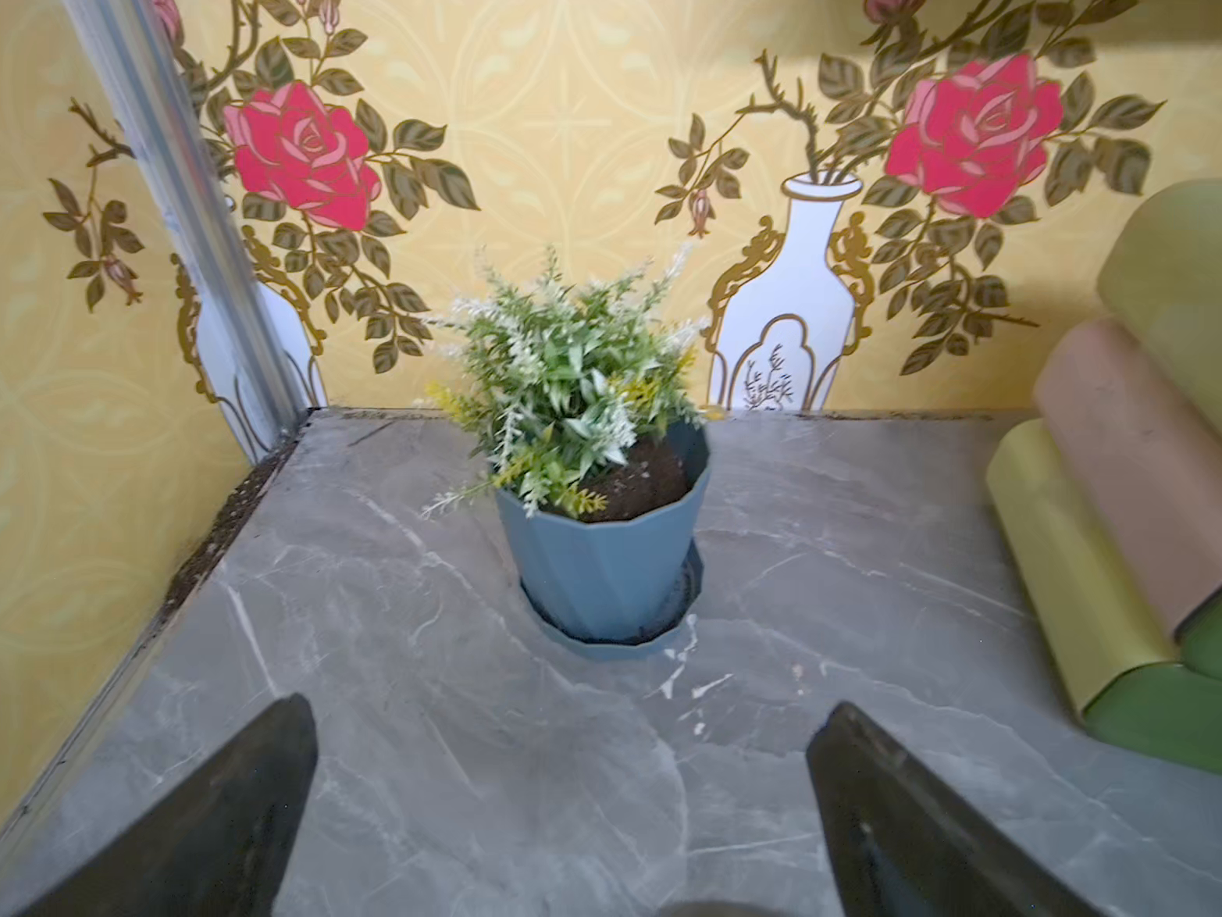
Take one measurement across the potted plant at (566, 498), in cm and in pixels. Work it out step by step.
Actual span ≈ 20.0 cm
Endpoints: (560, 630), (577, 285)
Apparent span = √((577 - 560)² + (630 - 285)²) = 345 px
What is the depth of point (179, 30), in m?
0.40
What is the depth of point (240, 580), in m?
0.40
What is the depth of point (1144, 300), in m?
0.28
